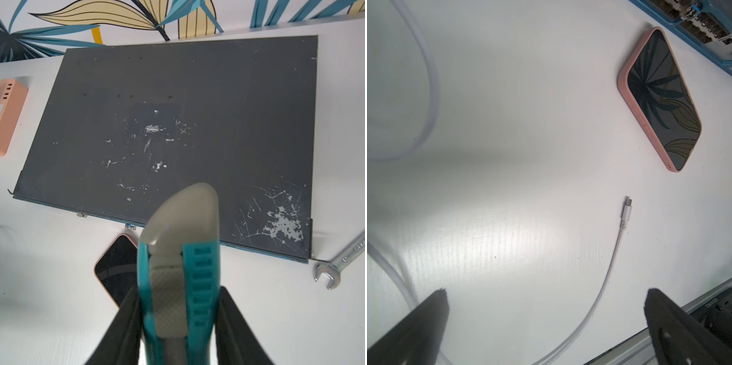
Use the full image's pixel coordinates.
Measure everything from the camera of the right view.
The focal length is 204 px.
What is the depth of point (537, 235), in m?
0.181
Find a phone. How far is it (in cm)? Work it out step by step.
Position in the image: (661, 100)
Opposite edges: (635, 46), (685, 164)
Apparent span = √((685 - 635)² + (164 - 46)²) = 128 px
Actual span ≈ 15.1 cm
Distance from the camera = focal length × actual span / apparent span = 204 × 15.1 / 128 = 24.1 cm
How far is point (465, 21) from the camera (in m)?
0.132
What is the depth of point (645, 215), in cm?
25.5
